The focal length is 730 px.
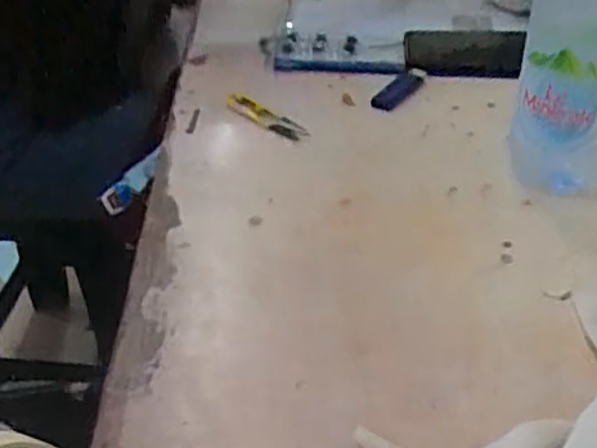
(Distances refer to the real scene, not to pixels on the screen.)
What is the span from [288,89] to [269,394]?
16.74 inches

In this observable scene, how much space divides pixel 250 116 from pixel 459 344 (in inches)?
13.59

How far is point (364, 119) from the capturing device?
674 mm

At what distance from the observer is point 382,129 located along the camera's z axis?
2.156 ft

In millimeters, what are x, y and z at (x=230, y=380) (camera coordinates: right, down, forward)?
(-42, 97, 452)

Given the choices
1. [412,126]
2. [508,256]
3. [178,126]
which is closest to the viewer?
[508,256]

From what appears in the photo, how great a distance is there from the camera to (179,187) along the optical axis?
24.52 inches

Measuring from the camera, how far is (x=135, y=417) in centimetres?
42.6

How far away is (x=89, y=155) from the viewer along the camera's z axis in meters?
1.021

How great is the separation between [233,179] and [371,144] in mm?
123

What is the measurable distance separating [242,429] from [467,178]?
296mm

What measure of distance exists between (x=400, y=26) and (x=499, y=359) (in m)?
0.449

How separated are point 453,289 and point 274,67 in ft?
1.266

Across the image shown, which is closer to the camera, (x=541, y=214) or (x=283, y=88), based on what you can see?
(x=541, y=214)

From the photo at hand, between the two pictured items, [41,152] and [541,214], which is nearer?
[541,214]

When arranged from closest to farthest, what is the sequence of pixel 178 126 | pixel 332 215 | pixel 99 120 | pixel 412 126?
pixel 332 215
pixel 412 126
pixel 178 126
pixel 99 120

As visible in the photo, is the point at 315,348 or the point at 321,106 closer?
the point at 315,348

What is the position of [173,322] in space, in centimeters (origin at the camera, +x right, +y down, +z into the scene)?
(-8.5, 6.7, 49.4)

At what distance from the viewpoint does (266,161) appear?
2.114 ft

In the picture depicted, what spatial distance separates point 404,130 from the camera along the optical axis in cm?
65.9

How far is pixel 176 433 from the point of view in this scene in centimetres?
41.9

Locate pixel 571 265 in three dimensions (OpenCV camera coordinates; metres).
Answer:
(0.191, 0.029, 0.511)

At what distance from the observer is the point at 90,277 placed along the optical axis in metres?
1.436
